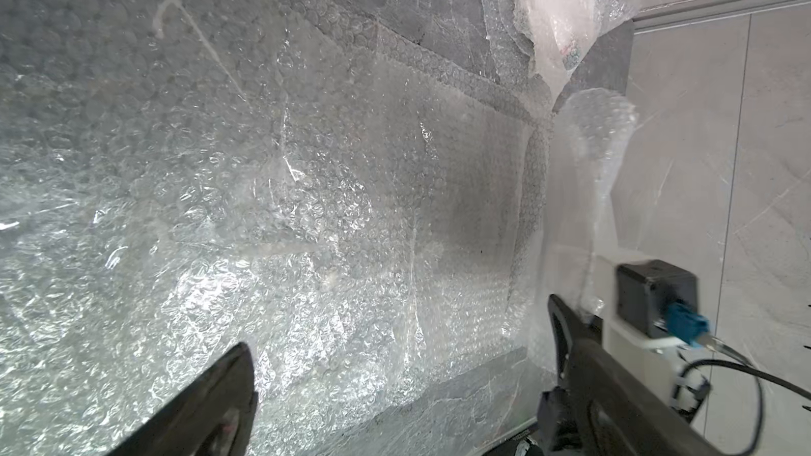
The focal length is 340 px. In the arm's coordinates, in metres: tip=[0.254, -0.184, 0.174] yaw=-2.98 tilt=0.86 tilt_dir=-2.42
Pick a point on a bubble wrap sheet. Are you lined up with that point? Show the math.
Bubble wrap sheet: at (214, 167)
Where the gripper would land if it went straight down: (233, 257)
Offset right in the picture ~ -0.010 m
Offset up in the picture ~ 0.051 m
Picture right, in the arm's axes = (cos(yaw), sin(yaw)) = (cos(-2.98), sin(-2.98)) = (-0.987, -0.161)
Picture up, in the arm's axes = (-sin(yaw), cos(yaw)) = (0.161, -0.987)
Move = offset right * picture right + offset up * picture up = -0.010 * (-0.987, -0.161) + 0.051 * (0.161, -0.987) = (0.018, -0.049) m
New position = tip + move = (0.254, -0.184) + (0.018, -0.049) = (0.272, -0.233) m
Length of the move = sqrt(0.018**2 + (-0.049)**2) = 0.052 m
Lined up (within 0.02 m)? 0.052 >= 0.02, so no
